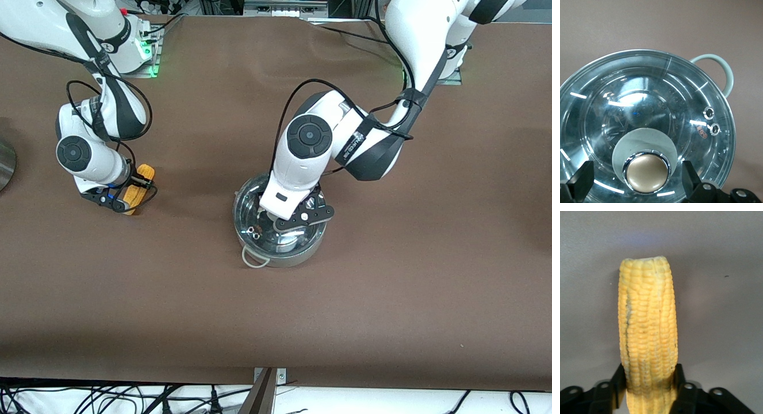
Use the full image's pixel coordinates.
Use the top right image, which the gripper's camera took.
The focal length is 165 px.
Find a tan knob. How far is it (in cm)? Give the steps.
Position in the image: (647, 171)
Opposite edges: (629, 162), (664, 184)
Size in the image = sqrt((664 - 629)**2 + (184 - 162)**2) = 41 px
Actual size ~ 3.6 cm
Depth = focal length * actual size / size in the image = 165 * 3.6 / 41 = 14.5 cm
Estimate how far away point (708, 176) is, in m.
0.204
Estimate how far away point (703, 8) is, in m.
0.312
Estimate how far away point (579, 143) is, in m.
0.202
